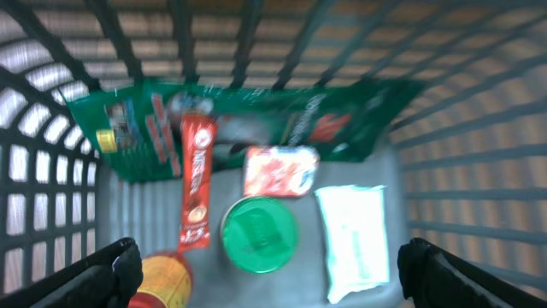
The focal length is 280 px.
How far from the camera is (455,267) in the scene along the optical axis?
0.072 metres

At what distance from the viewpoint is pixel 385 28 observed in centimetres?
16.7

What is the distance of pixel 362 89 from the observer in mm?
237

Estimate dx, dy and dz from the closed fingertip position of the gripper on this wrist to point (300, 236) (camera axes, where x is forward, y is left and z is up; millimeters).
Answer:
(233, -32, -63)

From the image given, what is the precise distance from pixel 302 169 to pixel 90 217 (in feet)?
0.709

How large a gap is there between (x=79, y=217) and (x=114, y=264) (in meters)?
0.211

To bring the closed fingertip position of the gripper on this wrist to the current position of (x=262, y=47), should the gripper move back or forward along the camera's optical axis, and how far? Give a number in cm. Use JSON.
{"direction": "forward", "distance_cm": 8.1}

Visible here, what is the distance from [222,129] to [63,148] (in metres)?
0.130

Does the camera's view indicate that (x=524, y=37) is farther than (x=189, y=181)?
No

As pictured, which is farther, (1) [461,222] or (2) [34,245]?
(1) [461,222]

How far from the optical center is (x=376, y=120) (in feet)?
0.936

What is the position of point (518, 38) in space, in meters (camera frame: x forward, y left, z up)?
(0.187, -0.166, 0.079)

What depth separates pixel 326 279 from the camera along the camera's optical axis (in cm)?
32.4

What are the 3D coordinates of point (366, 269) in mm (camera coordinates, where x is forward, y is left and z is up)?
(312, -104, -129)

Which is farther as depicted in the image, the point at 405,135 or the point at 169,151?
the point at 405,135

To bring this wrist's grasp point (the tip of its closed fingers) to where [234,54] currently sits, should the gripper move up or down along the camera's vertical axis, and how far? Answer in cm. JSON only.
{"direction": "up", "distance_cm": 9.9}

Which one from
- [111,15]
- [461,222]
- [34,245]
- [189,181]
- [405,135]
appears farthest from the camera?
[405,135]

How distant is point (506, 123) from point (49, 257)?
0.380 m

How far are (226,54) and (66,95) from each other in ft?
0.387

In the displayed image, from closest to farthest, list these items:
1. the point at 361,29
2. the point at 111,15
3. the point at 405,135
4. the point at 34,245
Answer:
the point at 111,15
the point at 361,29
the point at 34,245
the point at 405,135

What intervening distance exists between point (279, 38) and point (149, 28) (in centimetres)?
7.4

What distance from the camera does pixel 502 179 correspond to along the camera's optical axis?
0.786 feet

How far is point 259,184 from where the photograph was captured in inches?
11.70

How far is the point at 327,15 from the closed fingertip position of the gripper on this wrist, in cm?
12.7

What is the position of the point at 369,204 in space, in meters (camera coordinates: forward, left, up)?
(0.327, -0.112, -0.058)

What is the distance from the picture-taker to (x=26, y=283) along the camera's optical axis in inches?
7.27

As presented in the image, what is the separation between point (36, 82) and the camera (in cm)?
17.2
